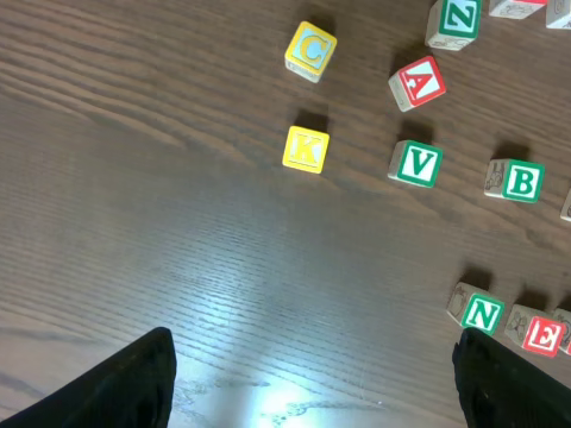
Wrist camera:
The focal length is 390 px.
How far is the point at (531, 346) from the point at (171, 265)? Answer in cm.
The vector from the point at (531, 346) to the point at (171, 265) has a length of 30.5 cm.
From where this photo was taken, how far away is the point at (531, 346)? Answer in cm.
Relative to the camera, the point at (531, 346) sits at a depth of 30.2 cm.
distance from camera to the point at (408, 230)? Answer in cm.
The point at (408, 230) is at a depth of 32.3 cm.
